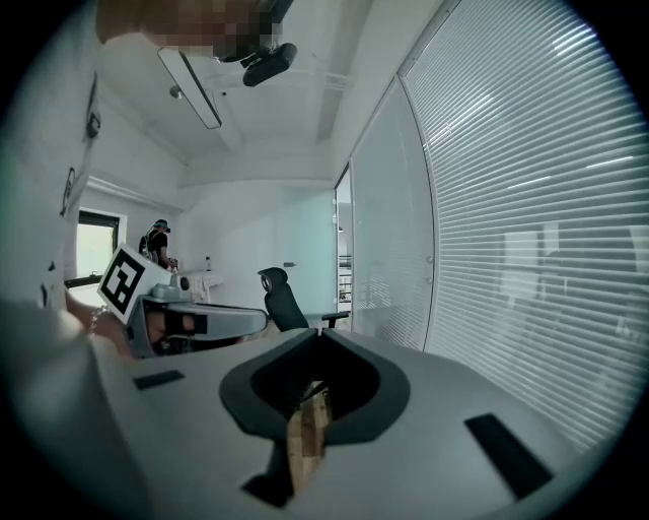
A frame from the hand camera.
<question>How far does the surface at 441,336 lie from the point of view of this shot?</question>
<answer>About 0.53 metres</answer>
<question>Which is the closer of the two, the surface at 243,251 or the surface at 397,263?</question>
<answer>The surface at 397,263</answer>
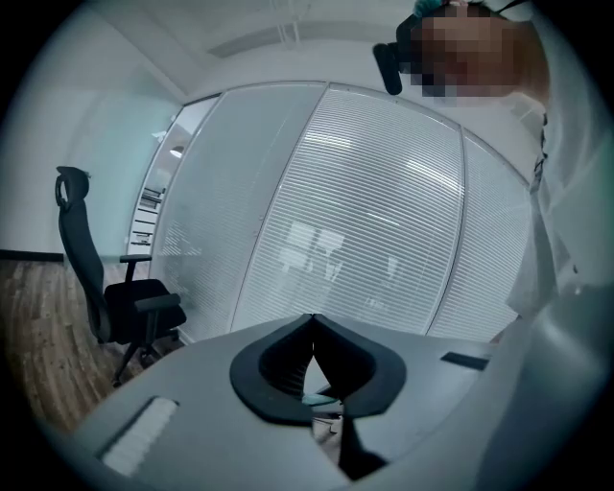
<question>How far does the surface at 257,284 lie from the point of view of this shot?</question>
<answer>About 0.79 metres</answer>
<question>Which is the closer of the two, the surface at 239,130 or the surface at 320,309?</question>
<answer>The surface at 320,309</answer>
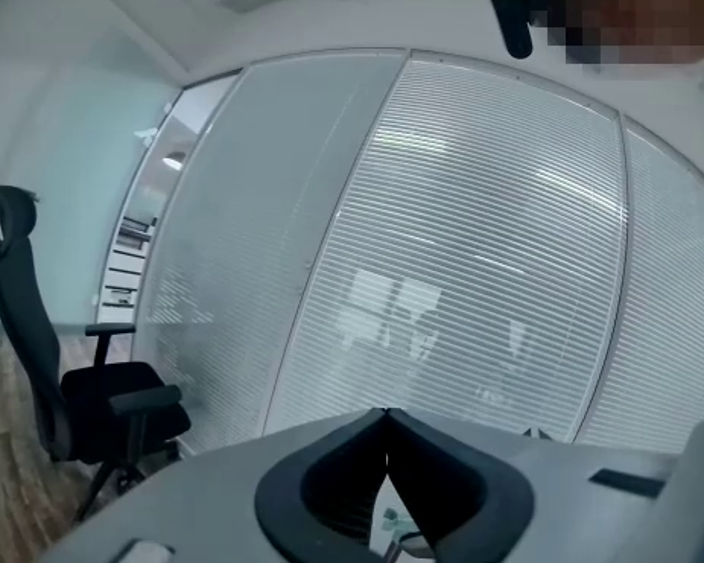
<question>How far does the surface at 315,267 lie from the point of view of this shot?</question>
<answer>About 0.85 metres</answer>
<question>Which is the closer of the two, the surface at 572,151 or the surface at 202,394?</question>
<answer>The surface at 572,151</answer>
